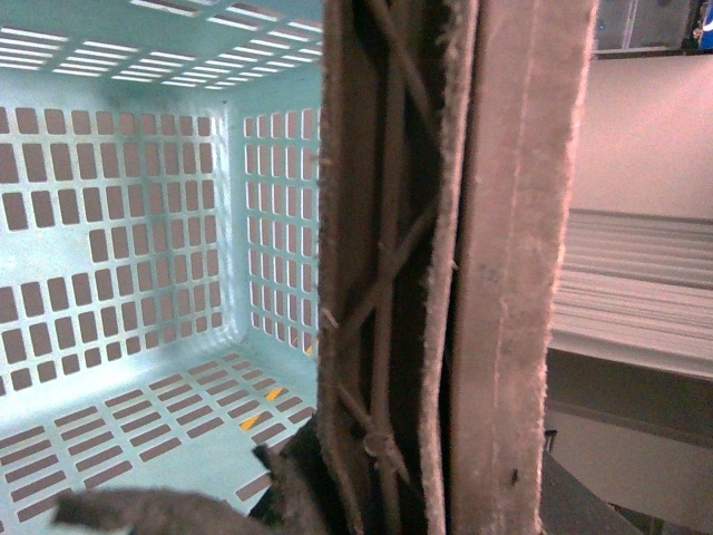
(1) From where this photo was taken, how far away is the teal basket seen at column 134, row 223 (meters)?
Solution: 0.303 m
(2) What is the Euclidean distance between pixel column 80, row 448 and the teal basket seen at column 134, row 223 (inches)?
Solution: 5.7 in
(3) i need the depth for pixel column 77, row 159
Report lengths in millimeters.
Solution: 271 mm
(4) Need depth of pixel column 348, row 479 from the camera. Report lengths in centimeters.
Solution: 7.8 cm
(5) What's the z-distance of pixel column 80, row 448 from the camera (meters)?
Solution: 0.268 m
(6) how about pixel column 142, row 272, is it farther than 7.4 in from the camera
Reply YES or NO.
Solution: YES
